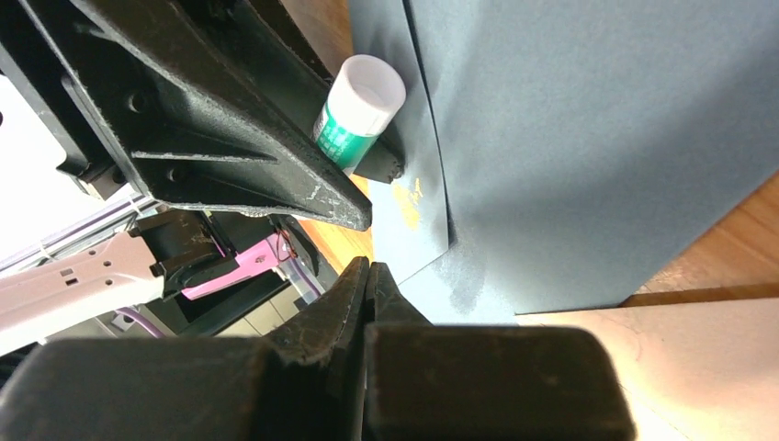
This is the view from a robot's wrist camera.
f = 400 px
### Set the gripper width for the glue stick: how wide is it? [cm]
Approximately 1.8 centimetres.

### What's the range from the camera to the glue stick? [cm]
The glue stick sits about 10.5 centimetres away.

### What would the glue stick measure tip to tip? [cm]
Maybe 3.2 centimetres.

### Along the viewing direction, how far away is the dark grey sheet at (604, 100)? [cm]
About 7.2 centimetres from the camera.

